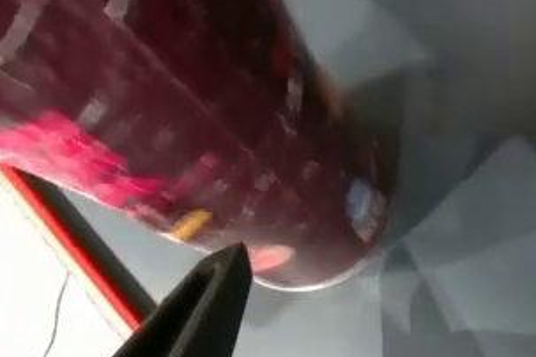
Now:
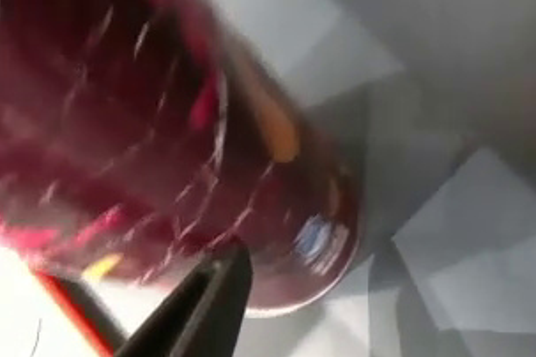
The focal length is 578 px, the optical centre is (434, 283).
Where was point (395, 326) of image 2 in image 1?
[411, 323]
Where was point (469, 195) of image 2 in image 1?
[487, 195]
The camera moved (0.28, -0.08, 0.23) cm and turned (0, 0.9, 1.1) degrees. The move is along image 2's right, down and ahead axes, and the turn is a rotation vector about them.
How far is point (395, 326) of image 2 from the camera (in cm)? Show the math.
In image 1: (411, 323)
Lens distortion: small
Corrected for the turn = (411, 323) rotated by (0, -0.9, -1.1) degrees = (403, 324)
Disparity in x = 403 − 395 = 8 px, too small to triangulate
Depth ≈ 21.5 cm
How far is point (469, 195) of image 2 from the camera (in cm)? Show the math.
In image 1: (487, 195)
Lens distortion: small
Corrected for the turn = (487, 195) rotated by (0, -0.9, -1.1) degrees = (476, 194)
Disparity in x = 476 − 469 = 7 px, too small to triangulate
Depth ≈ 22.4 cm
